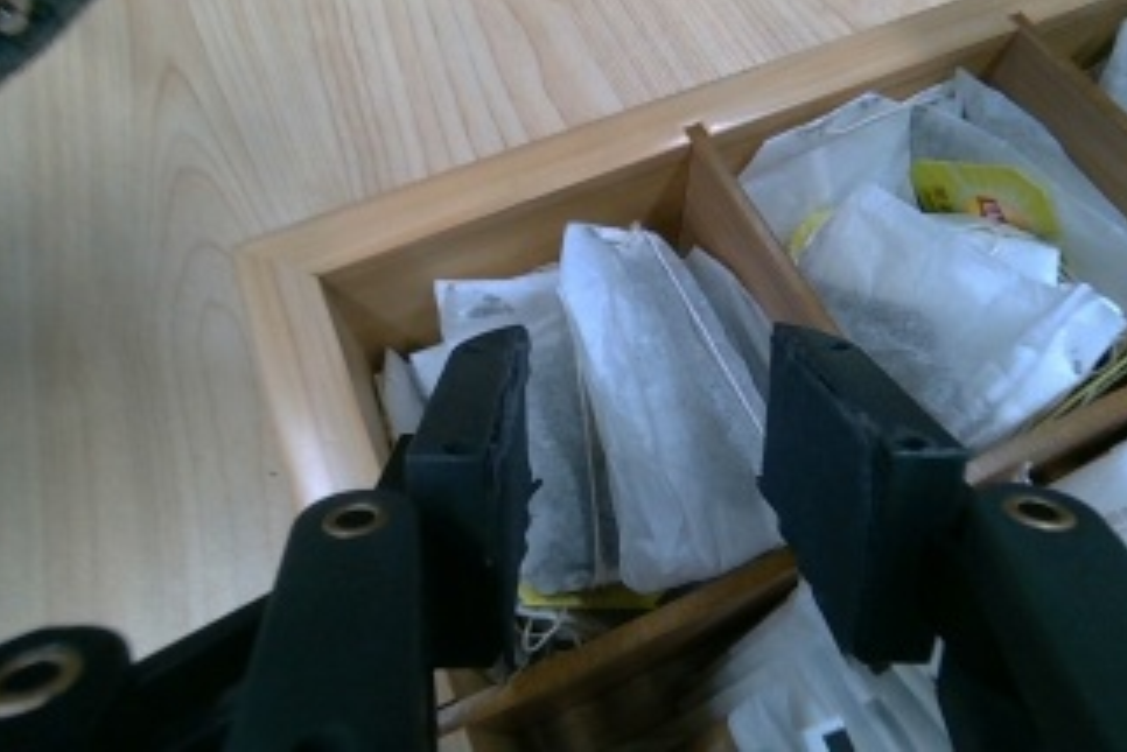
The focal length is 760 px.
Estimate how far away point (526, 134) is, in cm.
22.9
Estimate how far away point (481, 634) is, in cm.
7.2
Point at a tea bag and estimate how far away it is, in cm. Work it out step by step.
Position in the image: (673, 396)
Edges: (593, 412), (751, 378)
Span in the image = √((751 − 593)² + (412 − 378)²) = 162 px
Actual span ≈ 2.6 cm
Distance = focal length × actual span ÷ span in the image = 760 × 2.6 ÷ 162 = 12.2 cm
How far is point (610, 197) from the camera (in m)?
0.13
